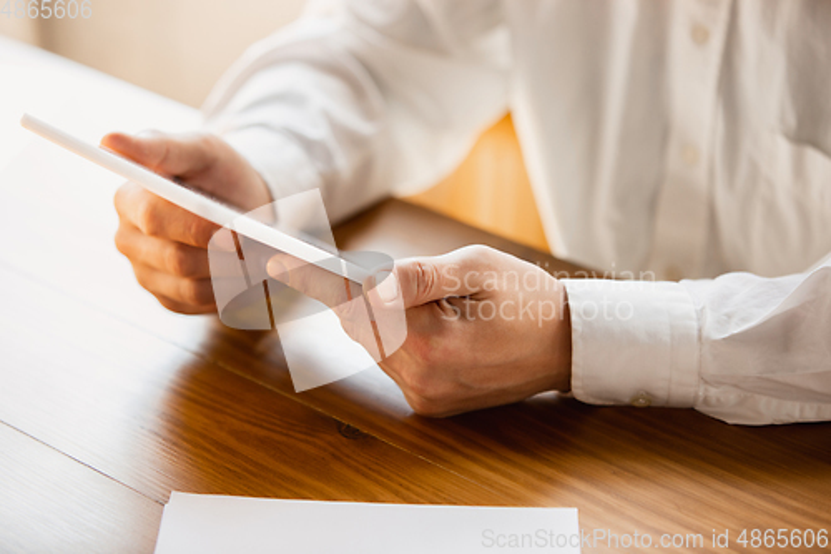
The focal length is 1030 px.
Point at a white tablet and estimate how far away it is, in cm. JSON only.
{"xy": [200, 203], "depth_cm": 57.1}
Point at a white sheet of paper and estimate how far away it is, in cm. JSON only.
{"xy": [359, 526], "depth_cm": 51.8}
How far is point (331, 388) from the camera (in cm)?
60.7
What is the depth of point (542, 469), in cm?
55.9
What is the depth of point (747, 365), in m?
0.593
